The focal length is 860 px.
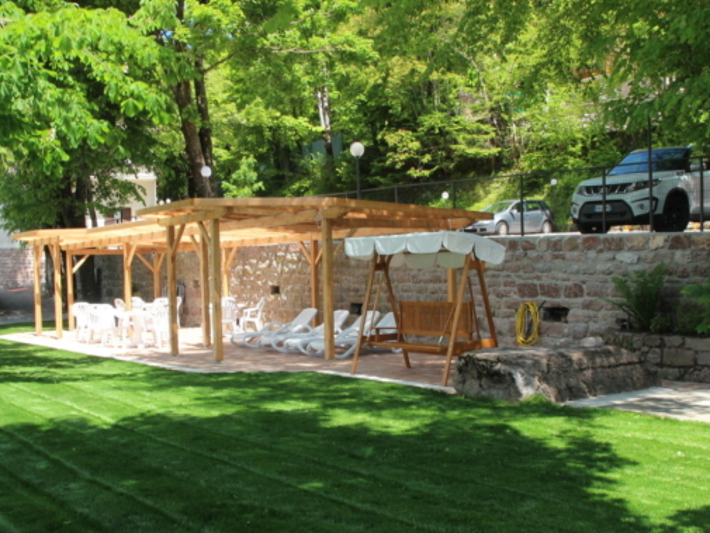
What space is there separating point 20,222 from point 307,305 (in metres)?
12.5

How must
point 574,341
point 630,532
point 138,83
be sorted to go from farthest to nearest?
point 574,341
point 138,83
point 630,532

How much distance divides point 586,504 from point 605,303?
27.3 ft

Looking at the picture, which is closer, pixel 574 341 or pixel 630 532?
pixel 630 532

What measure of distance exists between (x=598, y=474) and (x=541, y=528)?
4.53ft

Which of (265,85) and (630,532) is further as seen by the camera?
(265,85)

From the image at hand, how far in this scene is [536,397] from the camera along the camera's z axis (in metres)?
9.16

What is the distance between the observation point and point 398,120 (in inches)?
1367

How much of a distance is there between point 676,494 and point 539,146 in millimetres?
24947

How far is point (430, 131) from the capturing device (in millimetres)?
32918

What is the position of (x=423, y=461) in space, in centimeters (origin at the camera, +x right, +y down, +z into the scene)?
(52, 148, 648)

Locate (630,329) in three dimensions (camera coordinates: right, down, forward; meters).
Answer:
(3.80, 0.89, 12.12)

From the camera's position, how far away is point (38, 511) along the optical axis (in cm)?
522

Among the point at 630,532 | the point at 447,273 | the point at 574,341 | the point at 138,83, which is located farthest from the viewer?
the point at 447,273

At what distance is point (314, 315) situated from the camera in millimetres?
16143

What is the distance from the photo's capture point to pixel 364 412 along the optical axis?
8.64 metres

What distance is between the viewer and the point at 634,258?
13.0m

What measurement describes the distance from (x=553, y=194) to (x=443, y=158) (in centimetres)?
1689

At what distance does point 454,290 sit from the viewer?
14572 millimetres

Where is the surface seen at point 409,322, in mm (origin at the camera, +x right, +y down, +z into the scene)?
(722, 754, 11497)

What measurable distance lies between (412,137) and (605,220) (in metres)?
18.2

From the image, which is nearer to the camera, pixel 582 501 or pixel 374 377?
pixel 582 501

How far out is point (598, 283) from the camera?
528 inches
